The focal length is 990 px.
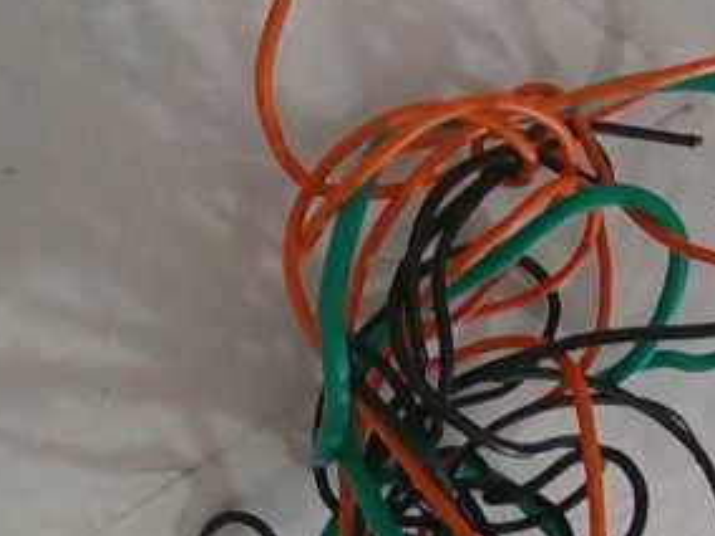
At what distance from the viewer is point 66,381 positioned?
13.9cm

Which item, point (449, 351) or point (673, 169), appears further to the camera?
point (673, 169)

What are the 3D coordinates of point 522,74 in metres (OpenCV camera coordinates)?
(0.025, -0.029, 0.148)

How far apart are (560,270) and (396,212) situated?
32 mm

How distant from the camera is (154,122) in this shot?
13.5 centimetres

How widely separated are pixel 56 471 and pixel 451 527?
5.6 cm

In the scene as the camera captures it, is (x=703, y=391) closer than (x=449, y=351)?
No

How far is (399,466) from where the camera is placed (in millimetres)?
132

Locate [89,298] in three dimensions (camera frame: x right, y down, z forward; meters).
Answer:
(-0.036, 0.004, 0.137)

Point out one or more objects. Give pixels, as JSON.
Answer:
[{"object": "cables", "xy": [482, 424]}]

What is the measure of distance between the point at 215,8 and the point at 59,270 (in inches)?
1.58

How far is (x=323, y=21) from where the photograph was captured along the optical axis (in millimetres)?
138

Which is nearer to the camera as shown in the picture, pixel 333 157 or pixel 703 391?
pixel 333 157

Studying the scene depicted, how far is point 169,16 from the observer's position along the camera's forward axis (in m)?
0.13

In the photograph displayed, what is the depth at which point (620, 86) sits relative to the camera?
0.478 ft

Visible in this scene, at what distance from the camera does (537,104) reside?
14.0cm

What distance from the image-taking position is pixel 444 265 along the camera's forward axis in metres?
0.14

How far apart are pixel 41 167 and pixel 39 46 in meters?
0.01
